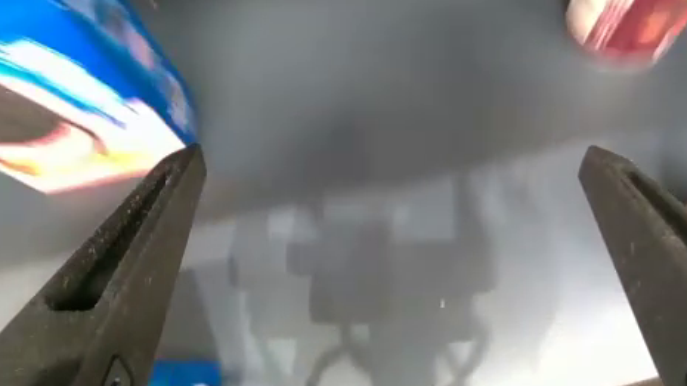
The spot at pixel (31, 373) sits 7.0 cm from the camera.
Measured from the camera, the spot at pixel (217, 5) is 34.0 cm away.
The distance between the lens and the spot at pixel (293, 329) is 25.6 cm.
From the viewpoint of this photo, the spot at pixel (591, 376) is 23.4 cm away.
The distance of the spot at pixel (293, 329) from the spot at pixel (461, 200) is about 11.6 cm.
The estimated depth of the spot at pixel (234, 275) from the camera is 26.9 cm.
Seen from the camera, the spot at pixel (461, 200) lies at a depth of 27.1 cm.
